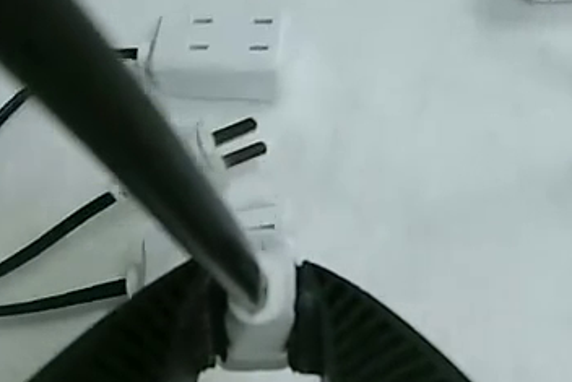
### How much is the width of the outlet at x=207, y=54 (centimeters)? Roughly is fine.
3 centimeters

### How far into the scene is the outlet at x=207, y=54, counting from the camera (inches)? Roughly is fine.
10 inches

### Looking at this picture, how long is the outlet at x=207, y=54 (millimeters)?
46 millimeters

